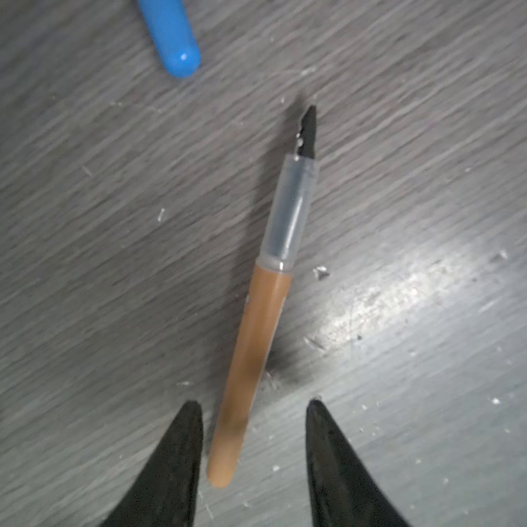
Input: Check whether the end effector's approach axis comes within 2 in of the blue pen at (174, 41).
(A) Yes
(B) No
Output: B
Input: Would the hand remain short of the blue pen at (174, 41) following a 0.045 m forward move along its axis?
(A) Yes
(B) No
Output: B
